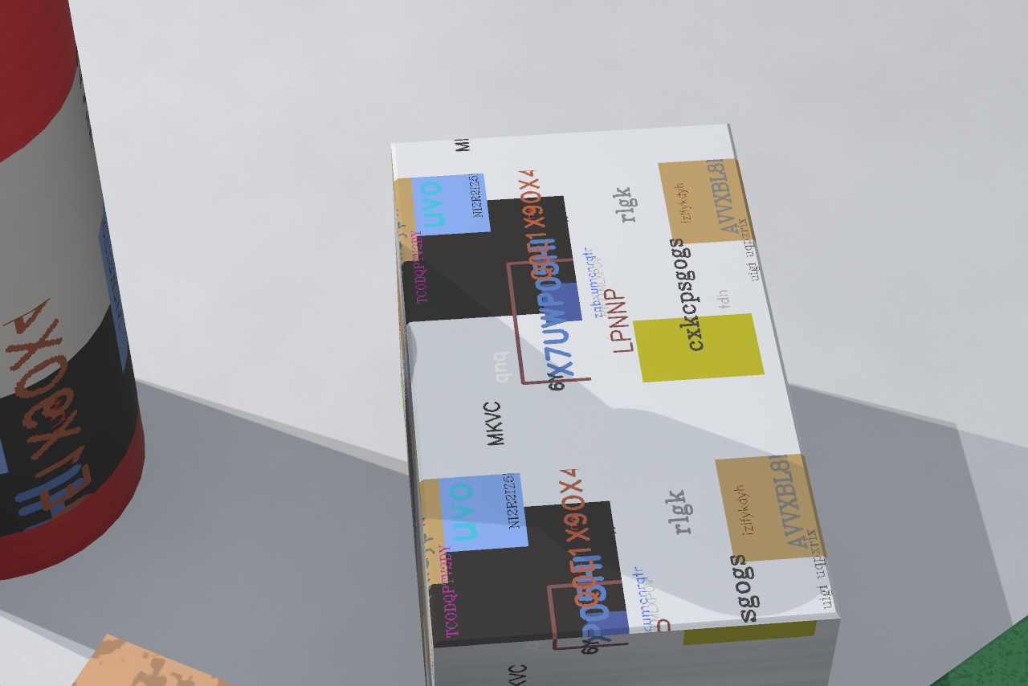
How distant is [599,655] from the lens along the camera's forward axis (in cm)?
40.6

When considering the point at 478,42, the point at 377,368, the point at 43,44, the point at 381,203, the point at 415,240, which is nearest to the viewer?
the point at 43,44

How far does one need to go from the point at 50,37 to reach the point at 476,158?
9.8 cm

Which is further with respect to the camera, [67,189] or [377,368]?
[377,368]

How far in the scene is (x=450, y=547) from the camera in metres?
0.413

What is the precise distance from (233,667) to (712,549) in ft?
0.405

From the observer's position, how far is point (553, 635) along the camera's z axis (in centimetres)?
40.1

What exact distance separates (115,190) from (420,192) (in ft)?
0.442

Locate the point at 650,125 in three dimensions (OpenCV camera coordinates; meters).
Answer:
(0.035, -0.056, 0.597)

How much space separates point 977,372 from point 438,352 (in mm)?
157

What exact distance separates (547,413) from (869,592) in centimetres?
10.5

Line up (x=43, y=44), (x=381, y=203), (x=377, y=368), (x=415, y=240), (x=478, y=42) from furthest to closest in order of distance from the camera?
(x=478, y=42) → (x=381, y=203) → (x=377, y=368) → (x=415, y=240) → (x=43, y=44)

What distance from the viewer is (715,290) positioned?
45.5 cm

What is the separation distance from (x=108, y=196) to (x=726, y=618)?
0.781 feet

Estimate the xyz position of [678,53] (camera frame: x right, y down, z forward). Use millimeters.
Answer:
(43, -76, 616)

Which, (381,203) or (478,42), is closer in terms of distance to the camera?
(381,203)

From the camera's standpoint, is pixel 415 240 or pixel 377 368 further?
pixel 377 368

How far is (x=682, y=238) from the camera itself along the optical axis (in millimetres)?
464

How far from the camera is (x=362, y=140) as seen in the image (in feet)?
1.946

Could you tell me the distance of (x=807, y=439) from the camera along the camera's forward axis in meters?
0.529

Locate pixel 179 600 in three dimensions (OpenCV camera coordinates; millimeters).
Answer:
(-71, 55, 498)

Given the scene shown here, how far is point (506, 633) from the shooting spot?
1.316ft

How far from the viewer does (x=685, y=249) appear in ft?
1.516
